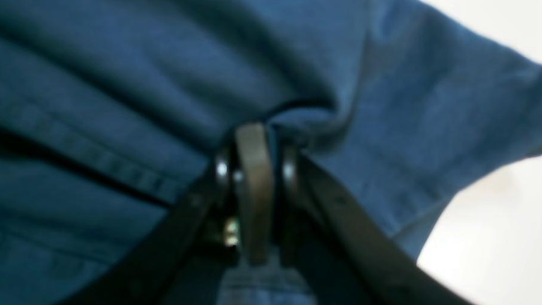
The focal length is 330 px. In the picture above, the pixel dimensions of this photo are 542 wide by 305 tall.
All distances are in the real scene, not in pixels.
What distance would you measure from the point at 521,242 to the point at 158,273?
0.546 feet

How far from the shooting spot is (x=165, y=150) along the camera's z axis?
115 millimetres

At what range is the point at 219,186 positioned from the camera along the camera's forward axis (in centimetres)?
8.9

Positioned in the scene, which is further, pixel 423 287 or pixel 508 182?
pixel 508 182

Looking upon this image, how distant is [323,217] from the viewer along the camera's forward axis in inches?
3.05

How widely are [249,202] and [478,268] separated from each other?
12.1 cm

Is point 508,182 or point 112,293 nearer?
point 112,293

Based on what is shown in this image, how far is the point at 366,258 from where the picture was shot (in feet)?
0.202

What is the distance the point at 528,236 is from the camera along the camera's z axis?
151 mm

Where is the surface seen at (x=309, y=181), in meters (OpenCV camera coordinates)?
(0.010, 0.008, 0.089)

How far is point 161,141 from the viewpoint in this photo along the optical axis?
11.5 cm

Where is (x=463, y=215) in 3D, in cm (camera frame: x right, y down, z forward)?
(8.4, 2.7, 14.2)

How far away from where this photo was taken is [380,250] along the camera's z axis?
6.4 cm

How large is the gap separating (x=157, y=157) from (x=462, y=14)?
124 millimetres

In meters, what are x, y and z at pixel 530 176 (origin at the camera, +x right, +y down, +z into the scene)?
(0.116, 0.011, 0.146)

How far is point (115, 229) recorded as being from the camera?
114mm

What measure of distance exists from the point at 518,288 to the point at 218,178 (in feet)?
0.523

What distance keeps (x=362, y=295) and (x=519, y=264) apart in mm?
139

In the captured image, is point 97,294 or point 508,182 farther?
point 508,182

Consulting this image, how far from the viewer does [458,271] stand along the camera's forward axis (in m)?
0.145

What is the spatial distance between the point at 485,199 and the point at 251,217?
0.111 meters
